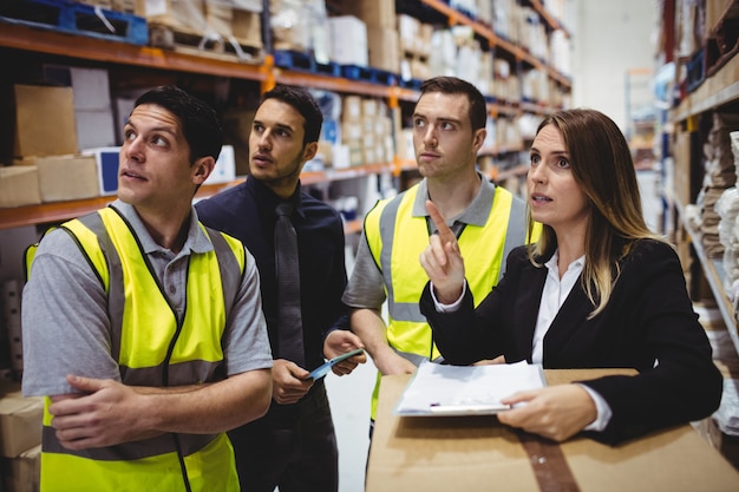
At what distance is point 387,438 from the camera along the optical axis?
1.15 m

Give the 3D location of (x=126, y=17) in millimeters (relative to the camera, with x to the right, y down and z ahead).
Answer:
(-1067, -1007, 2713)

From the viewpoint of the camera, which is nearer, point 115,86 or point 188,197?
point 188,197

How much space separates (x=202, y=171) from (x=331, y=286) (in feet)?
2.85

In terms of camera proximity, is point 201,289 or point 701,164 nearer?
point 201,289

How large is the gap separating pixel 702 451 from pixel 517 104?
991 centimetres

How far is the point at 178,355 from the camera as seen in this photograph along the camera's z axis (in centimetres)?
146

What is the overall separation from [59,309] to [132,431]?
30 cm

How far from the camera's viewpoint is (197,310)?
1501 millimetres

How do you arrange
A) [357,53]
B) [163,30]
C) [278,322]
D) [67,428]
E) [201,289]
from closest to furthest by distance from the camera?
1. [67,428]
2. [201,289]
3. [278,322]
4. [163,30]
5. [357,53]

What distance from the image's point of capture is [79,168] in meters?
2.56

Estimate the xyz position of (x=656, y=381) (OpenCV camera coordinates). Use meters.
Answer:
(0.56, 0.26, 1.20)

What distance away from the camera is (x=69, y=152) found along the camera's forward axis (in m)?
2.61

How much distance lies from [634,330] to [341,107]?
12.4 feet

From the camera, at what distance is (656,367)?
1261 mm

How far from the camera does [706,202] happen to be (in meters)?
2.89

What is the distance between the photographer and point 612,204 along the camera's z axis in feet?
5.07

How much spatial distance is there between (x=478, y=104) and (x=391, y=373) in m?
1.14

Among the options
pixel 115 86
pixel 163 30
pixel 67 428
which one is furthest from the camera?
pixel 115 86

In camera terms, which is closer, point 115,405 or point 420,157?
point 115,405

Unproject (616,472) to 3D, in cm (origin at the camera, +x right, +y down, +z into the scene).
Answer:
(41, 38, 102)

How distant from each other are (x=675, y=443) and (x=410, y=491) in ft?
1.66

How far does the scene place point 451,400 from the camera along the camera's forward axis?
4.00 feet
